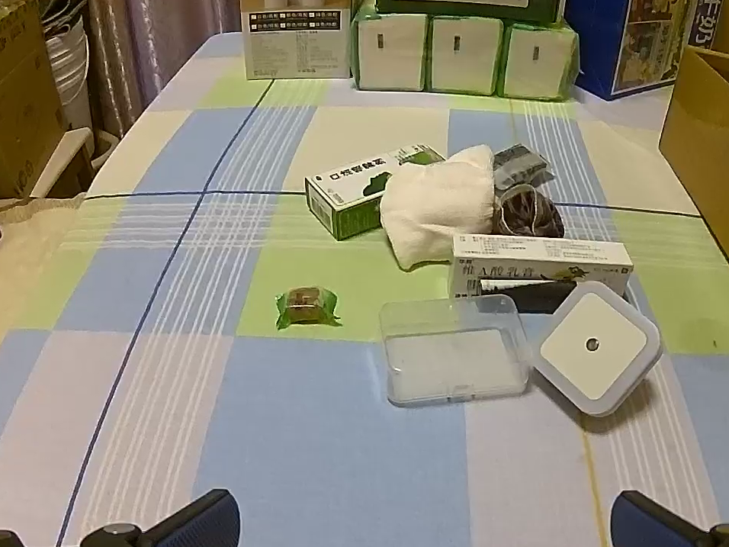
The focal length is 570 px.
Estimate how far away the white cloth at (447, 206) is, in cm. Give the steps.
Actual size ~ 8.3 cm
Edge pixels: (382, 224), (493, 194)
Size in pixels = sqrt((493 - 382)**2 + (224 - 194)**2) = 115 px
Depth = focal length * actual size / size in pixels = 570 * 8.3 / 115 = 41.1 cm
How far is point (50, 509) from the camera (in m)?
0.264
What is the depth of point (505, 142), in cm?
54.7
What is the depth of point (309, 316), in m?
0.366
